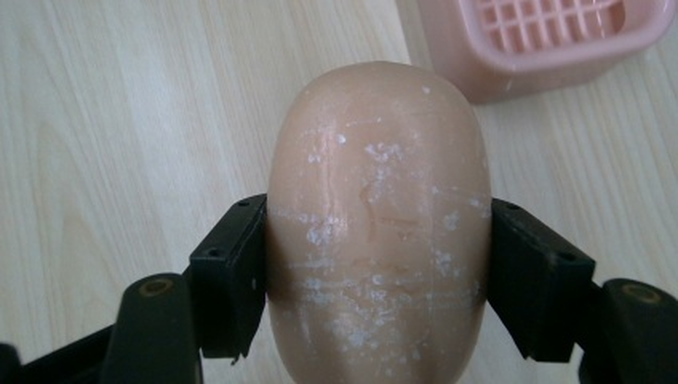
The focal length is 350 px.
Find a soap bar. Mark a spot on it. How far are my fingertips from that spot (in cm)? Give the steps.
Where the fingertips would meet: at (365, 212), depth ≈ 11.2 cm
Soap bar: at (378, 221), depth ≈ 6.7 cm
Ahead = object depth - fingertip depth = 6.7 - 11.2 = -4.5 cm
Right of the fingertips ≈ -0.1 cm
Down from the fingertips ≈ -0.1 cm
Total distance = √(ahead² + right² + down²) = √((-4.5)² + (-0.1)² + (-0.1)²) = 4.5 cm
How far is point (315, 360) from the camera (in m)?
0.072
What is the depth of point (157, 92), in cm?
15.8
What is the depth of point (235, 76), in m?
0.159
